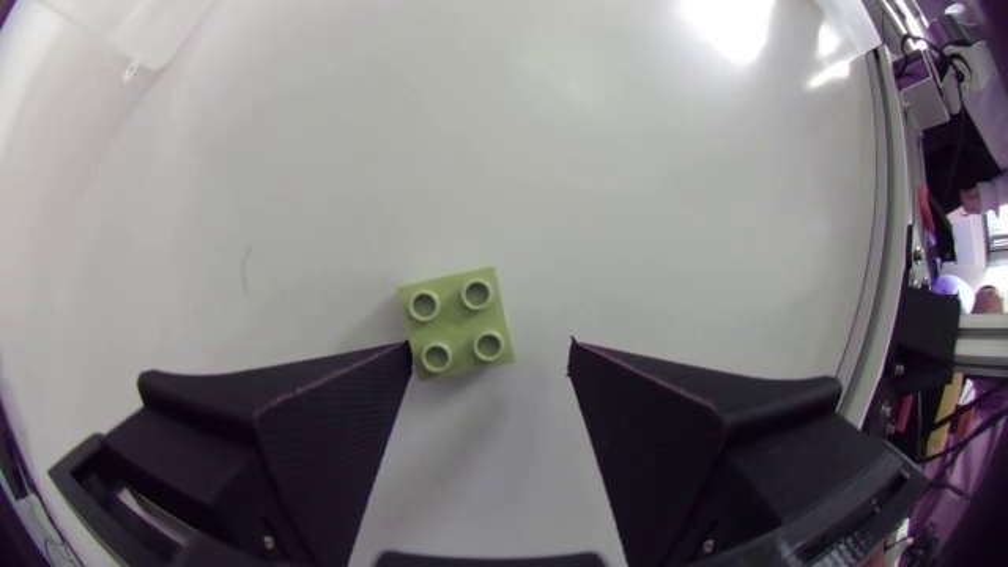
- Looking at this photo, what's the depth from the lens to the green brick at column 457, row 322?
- About 11 cm.
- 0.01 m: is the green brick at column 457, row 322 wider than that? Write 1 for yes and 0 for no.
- 1
